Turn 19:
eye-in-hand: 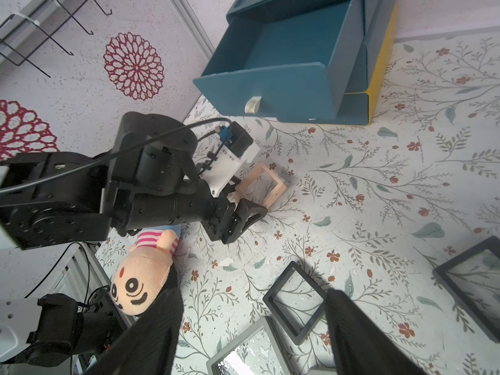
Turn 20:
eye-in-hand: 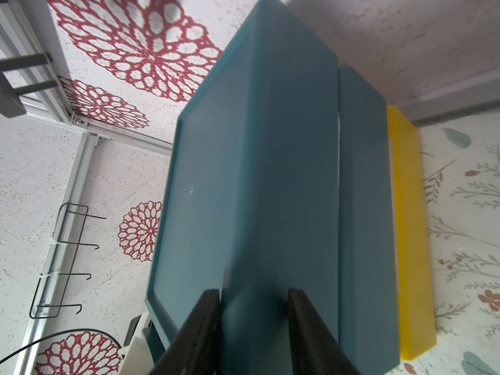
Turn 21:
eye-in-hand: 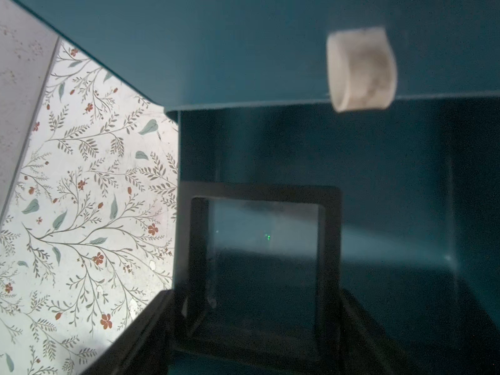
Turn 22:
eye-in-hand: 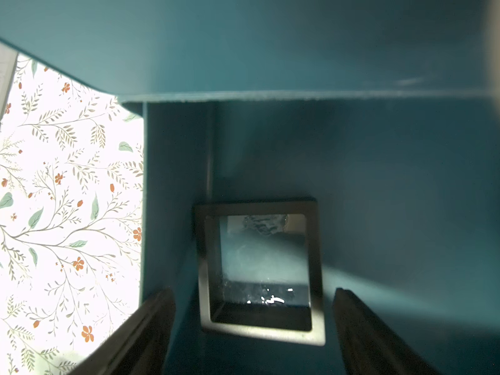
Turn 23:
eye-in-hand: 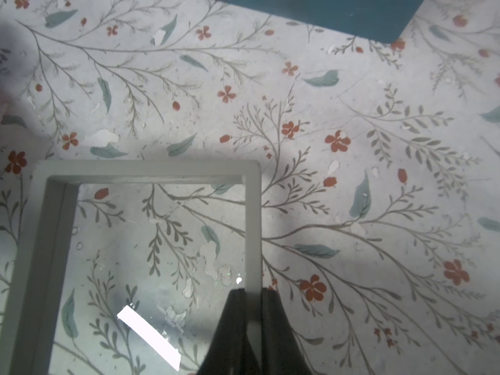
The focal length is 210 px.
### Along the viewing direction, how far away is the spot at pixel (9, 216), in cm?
I'd estimate 16.4 cm.

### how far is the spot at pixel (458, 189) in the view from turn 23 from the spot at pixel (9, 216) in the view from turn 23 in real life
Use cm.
Looks like 32.9 cm.

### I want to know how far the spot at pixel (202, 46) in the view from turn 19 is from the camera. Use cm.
The camera is 76.9 cm from the spot at pixel (202, 46) in the view from turn 19.

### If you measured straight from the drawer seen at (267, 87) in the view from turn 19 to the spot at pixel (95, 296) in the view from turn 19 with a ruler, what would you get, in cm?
That's roughly 57.5 cm.

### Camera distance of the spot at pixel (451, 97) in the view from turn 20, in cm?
About 22.5 cm from the camera.

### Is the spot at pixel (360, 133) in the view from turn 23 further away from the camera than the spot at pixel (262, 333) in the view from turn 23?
Yes.

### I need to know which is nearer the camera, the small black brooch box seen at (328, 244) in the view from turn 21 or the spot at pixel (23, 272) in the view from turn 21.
The small black brooch box seen at (328, 244) in the view from turn 21 is the nearer one.

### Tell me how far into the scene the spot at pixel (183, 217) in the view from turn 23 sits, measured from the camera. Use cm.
15.2 cm, roughly.

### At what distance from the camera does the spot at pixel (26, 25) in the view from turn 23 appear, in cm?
Roughly 20.5 cm.

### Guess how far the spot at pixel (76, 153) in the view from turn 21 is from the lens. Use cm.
About 32.7 cm.

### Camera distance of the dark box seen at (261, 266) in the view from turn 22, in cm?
It's about 13.1 cm away.

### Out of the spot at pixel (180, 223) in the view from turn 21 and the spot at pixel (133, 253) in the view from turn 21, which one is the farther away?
The spot at pixel (133, 253) in the view from turn 21.

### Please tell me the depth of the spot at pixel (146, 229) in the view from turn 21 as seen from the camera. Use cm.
Around 28.4 cm.

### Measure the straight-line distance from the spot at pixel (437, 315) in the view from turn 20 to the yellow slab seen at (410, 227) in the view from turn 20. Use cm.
Straight line: 9.2 cm.

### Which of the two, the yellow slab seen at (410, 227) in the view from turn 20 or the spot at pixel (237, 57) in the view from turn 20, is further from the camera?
My answer is the yellow slab seen at (410, 227) in the view from turn 20.

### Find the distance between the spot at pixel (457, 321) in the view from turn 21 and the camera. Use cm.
Roughly 13.8 cm.

